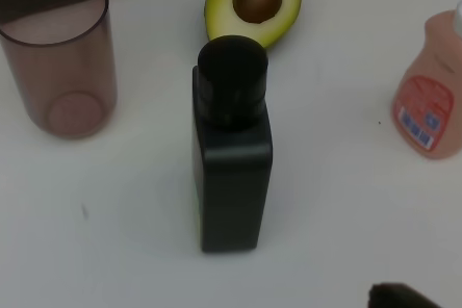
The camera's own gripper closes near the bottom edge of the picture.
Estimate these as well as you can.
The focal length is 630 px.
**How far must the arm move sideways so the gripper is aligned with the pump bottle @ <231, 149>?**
right 0.037 m

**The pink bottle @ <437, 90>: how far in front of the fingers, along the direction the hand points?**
0.258 m

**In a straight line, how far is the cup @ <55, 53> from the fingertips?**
0.244 m

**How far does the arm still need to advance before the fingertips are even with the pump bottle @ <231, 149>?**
0.169 m

